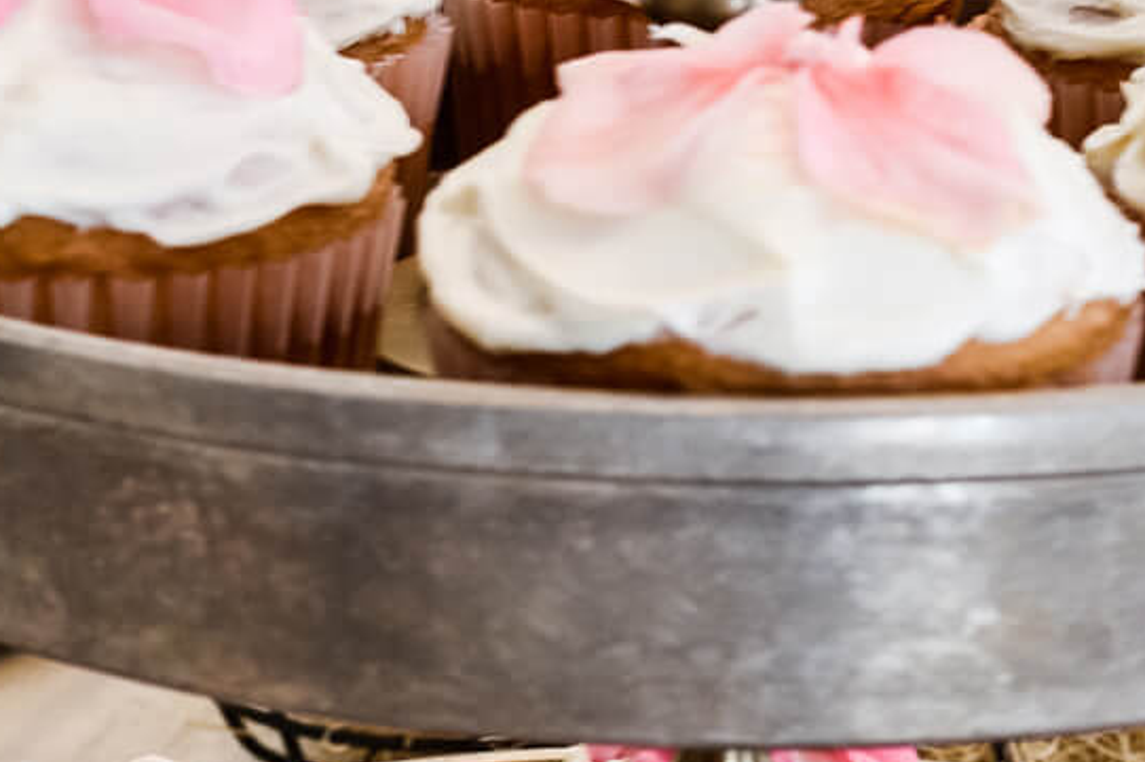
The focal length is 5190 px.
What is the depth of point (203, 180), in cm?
65.4
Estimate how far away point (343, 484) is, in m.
0.59
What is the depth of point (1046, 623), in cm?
60.1
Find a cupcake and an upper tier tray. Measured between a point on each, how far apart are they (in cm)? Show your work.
Cupcake: at (784, 220), depth ~ 61.5 cm
Upper tier tray: at (700, 509), depth ~ 58.9 cm
Difference across the image ~ 3.5 cm
Depth difference = 61.5 - 58.9 = 2.6 cm
Straight-line distance = sqrt(difference across the image**2 + depth difference**2) = sqrt(3.5**2 + 2.6**2) = 4.4 cm
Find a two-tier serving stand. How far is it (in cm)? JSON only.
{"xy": [734, 657], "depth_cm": 59.7}
